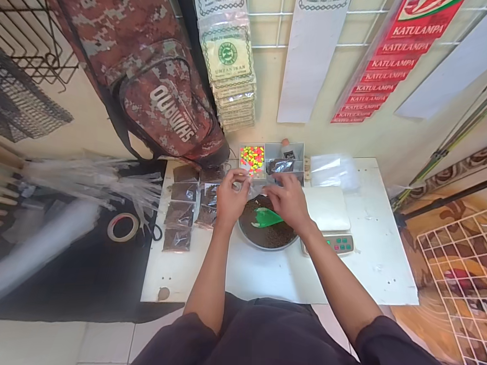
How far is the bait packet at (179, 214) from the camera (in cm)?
70.0
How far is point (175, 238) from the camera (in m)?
0.67
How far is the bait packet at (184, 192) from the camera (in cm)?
72.9
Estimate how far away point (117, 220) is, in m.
0.68
